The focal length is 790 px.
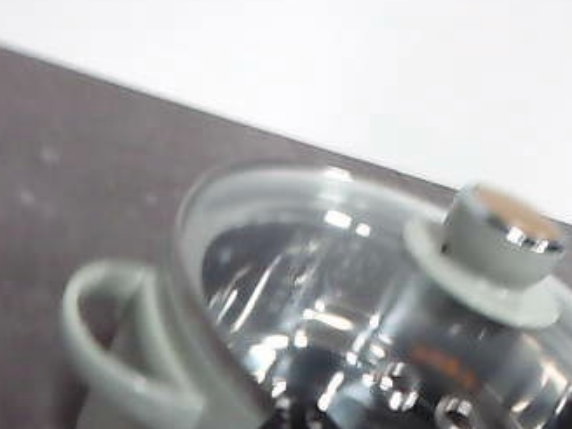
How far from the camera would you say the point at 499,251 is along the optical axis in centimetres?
29.0

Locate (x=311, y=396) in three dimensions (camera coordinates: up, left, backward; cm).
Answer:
(-9.6, -1.3, -40.9)

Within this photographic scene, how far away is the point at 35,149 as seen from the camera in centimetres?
60.1

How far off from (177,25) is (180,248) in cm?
52.2

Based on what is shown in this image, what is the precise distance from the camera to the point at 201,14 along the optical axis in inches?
30.24

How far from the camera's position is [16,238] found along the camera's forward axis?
1.619ft

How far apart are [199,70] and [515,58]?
353mm

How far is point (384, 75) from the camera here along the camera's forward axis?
2.812 feet

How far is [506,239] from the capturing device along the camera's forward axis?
0.29m

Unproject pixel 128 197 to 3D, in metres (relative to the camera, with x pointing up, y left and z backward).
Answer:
(0.012, 0.118, -0.595)

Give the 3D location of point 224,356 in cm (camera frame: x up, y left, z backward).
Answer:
(-4.5, 1.9, -24.6)

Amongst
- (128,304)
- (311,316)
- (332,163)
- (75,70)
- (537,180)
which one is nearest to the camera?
(128,304)

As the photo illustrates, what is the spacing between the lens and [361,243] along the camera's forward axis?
41.1 cm

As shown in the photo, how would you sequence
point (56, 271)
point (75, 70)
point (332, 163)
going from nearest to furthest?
point (56, 271) < point (75, 70) < point (332, 163)

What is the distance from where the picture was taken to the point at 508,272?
0.29m

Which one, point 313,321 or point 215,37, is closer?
point 313,321

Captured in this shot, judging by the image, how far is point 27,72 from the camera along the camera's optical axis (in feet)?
2.33

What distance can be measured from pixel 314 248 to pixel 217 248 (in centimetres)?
7.3

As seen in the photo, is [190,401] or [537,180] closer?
[190,401]

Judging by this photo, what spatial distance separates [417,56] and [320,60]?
4.29 inches

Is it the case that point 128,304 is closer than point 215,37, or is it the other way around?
point 128,304

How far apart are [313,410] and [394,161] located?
81.5cm

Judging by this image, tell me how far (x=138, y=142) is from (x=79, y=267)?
0.21m
